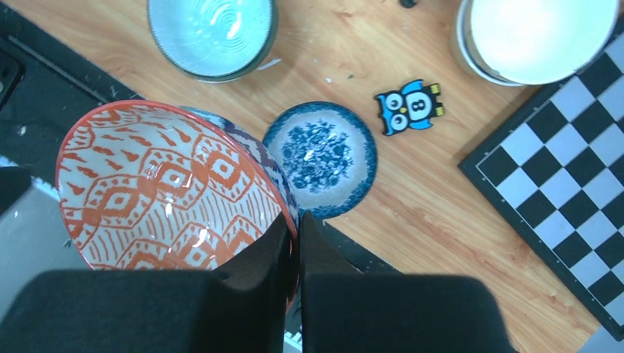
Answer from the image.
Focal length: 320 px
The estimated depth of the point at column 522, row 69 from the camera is eleven inches.
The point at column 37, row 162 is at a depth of fourteen inches.
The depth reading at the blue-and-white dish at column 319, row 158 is fourteen inches.
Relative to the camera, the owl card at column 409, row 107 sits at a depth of fourteen inches.
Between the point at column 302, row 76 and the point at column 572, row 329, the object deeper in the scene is the point at column 572, row 329.
